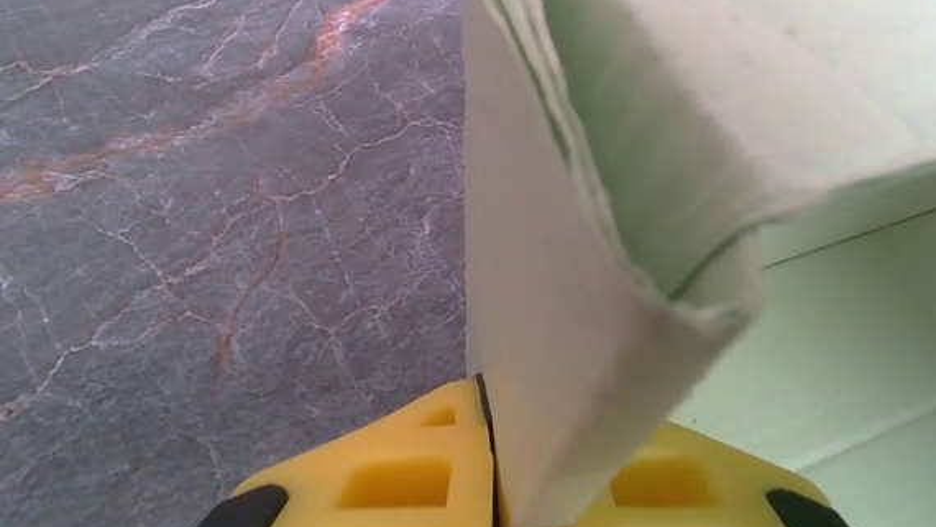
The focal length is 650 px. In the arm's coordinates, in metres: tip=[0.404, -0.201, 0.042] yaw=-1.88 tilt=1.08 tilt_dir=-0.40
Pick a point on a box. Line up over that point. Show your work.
Box: pixel (739, 32)
Spot straight below the gripper: (525, 419)
Gap right in the image ≈ 0.007 m
Gap up in the image ≈ 0.013 m
Image right, in the arm's axes = (cos(yaw), sin(yaw)) = (cos(-1.88), sin(-1.88)) = (-0.304, -0.953)
Image up, in the arm's axes = (-sin(yaw), cos(yaw)) = (0.953, -0.304)
Move = gap right * image right + gap up * image up = 0.007 * (-0.304, -0.953) + 0.013 * (0.953, -0.304) = (0.010, -0.011) m
New position = tip + move = (0.404, -0.201) + (0.010, -0.011) = (0.414, -0.212) m
Distance to move = sqrt(0.010^2 + (-0.011)^2) = 0.015 m
Lined up already (within 0.02 m)? 0.015 < 0.02, so yes
